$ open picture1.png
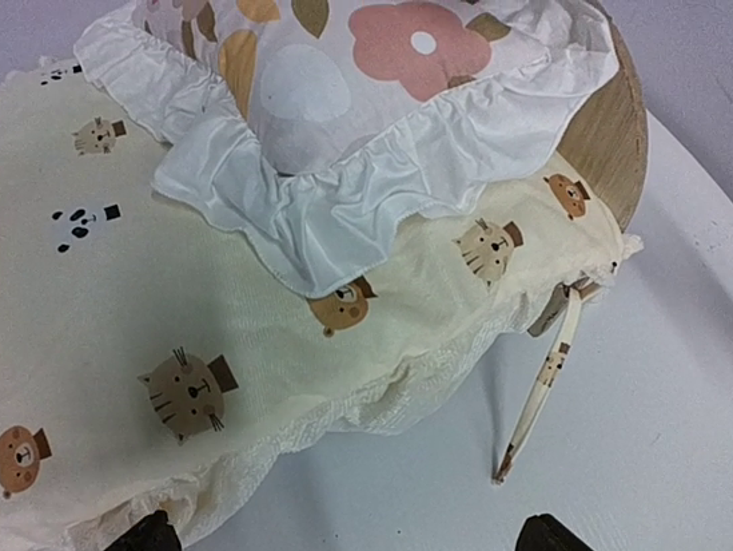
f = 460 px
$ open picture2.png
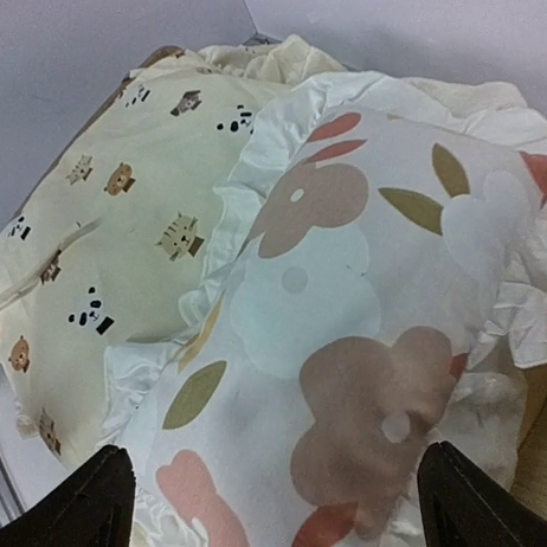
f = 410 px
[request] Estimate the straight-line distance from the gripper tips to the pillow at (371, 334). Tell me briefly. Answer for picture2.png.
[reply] Distance from the fingertips to the pillow at (371, 334): 5.6 cm.
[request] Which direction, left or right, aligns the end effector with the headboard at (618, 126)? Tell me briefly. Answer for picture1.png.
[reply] The headboard at (618, 126) is positioned to the gripper's right.
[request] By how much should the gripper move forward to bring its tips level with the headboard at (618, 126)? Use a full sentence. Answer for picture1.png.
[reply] Depth-wise, along the approach, the headboard at (618, 126) lies in front of the fingers by 15.7 cm.
